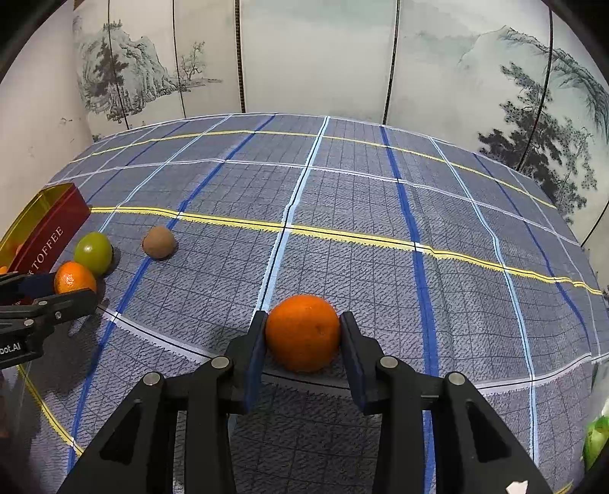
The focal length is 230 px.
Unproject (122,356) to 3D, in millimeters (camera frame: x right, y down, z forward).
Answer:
(-117, 64, 108)

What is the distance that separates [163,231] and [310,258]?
0.112 meters

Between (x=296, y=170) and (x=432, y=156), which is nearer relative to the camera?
(x=296, y=170)

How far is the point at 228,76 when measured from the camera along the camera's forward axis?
64.2 centimetres

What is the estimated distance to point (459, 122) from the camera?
0.515m

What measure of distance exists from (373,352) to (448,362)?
71 millimetres

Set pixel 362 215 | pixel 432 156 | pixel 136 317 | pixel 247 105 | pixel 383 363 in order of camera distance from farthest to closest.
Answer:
pixel 247 105
pixel 432 156
pixel 362 215
pixel 136 317
pixel 383 363

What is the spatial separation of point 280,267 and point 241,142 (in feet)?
0.798

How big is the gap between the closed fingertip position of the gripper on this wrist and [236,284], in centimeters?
5.2

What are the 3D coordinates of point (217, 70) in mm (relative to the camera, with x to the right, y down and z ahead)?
(-330, -724, 645)

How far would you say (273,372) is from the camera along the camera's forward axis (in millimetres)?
113

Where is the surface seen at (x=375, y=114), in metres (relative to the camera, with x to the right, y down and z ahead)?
(0.240, -0.471, 0.639)

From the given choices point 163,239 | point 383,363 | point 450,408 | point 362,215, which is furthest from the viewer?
point 362,215

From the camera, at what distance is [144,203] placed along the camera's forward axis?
0.212 m

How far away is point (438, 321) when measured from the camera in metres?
0.130

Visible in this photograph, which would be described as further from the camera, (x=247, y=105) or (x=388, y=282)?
(x=247, y=105)

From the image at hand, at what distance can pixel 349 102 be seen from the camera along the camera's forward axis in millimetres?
631

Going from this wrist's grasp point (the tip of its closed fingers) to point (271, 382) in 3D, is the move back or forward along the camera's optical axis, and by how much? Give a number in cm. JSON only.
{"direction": "back", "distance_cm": 2.0}

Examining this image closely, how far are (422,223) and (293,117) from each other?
1.103 feet

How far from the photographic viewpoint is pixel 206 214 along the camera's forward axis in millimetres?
197

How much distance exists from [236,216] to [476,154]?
490mm

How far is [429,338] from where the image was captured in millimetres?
123

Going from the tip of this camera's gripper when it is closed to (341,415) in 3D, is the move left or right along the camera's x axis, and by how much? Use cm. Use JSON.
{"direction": "right", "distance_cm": 1.8}

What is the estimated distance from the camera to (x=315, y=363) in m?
0.102

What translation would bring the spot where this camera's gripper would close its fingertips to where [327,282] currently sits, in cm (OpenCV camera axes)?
(1.5, -2.0, 2.2)

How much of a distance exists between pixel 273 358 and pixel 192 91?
116.7 cm

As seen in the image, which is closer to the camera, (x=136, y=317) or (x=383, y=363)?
(x=383, y=363)
